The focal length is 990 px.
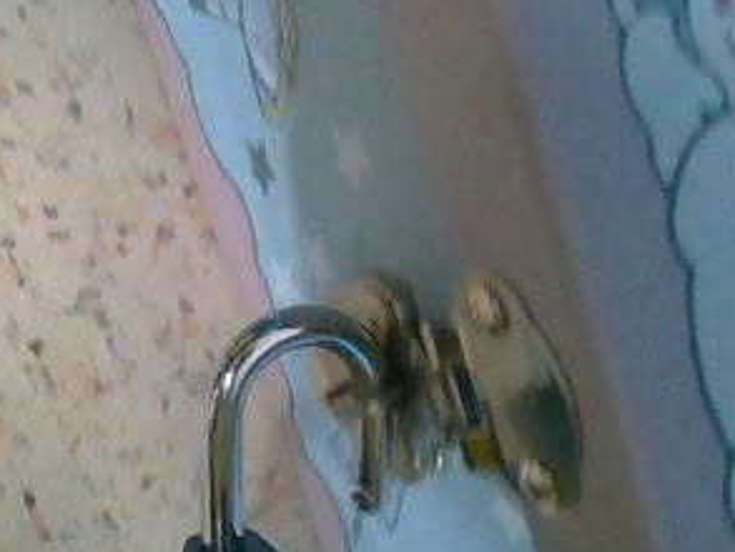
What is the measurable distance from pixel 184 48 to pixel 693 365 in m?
0.078

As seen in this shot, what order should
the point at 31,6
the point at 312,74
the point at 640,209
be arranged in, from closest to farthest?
1. the point at 640,209
2. the point at 312,74
3. the point at 31,6

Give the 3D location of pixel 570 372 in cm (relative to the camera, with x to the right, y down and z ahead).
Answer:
(1.6, 0.8, 8.0)

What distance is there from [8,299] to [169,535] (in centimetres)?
4.0

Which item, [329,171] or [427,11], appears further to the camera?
[329,171]

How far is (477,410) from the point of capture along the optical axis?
9.2 centimetres

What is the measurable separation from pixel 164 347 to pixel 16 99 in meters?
0.039

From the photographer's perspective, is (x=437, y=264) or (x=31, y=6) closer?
(x=437, y=264)

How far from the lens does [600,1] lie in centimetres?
7.8

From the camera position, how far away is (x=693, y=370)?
8.1 centimetres

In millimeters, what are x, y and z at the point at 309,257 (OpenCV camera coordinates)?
(-7, -2, 117)

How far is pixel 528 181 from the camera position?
7.7 centimetres

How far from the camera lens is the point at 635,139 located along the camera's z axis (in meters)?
0.079

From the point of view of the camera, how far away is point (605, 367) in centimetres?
7.7

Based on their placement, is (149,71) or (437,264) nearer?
(437,264)

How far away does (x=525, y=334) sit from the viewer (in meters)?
0.083

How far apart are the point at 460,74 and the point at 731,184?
2.4 cm

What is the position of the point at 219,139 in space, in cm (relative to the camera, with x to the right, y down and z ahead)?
(-2.0, -1.8, 13.0)

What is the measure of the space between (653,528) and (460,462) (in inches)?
0.93

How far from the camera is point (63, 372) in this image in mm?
129

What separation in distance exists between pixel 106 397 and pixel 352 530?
0.038m

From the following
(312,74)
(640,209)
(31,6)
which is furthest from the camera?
(31,6)

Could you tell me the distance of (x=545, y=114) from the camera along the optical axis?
7.5 cm
